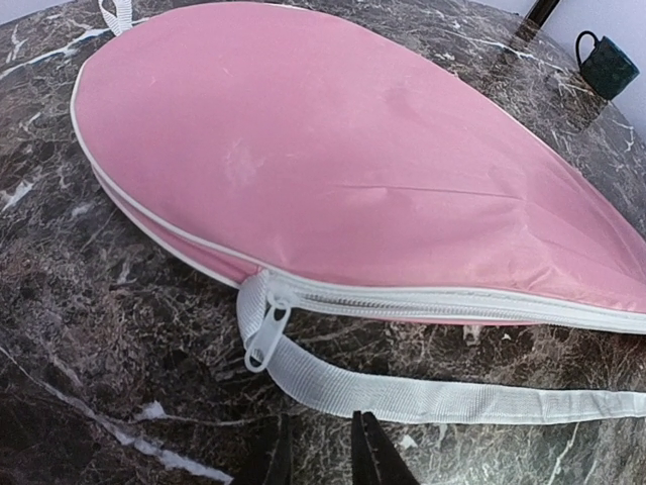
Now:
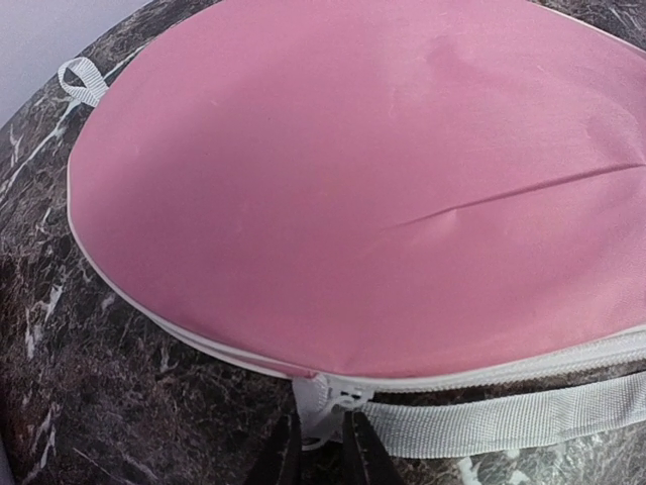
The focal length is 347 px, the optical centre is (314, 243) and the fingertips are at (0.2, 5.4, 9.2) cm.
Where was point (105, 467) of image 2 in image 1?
[25, 366]
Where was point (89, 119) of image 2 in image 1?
[104, 47]
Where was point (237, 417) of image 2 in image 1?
[181, 338]
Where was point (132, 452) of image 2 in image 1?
[62, 354]
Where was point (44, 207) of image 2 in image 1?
[34, 110]
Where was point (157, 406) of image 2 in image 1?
[104, 314]
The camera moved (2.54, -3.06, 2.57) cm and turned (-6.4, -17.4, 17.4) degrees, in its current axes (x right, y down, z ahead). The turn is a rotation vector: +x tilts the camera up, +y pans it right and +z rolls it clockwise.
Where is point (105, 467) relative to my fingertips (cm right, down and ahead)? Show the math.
Match in image 1: (25, 366)
Lens distortion: too large to triangulate
Estimated depth ≈ 10.5 cm
Right of the camera ≈ -8.7 cm
Down from the camera ≈ 9.3 cm
Offset = (right, down, depth) − fingertips = (-8.7, 9.3, 10.5) − (0.2, 5.4, 9.2) = (-8.9, 3.9, 1.3) cm
Between the fingers? no
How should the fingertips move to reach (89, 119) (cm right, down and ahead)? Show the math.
Match in image 1: (104, 47)
Lens distortion: too large to triangulate
Estimated depth ≈ 16.2 cm
Right of the camera ≈ -13.0 cm
Down from the camera ≈ -7.1 cm
Offset = (right, down, depth) − fingertips = (-13.0, -7.1, 16.2) − (0.2, 5.4, 9.2) = (-13.2, -12.5, 7.0) cm
Between the fingers? no
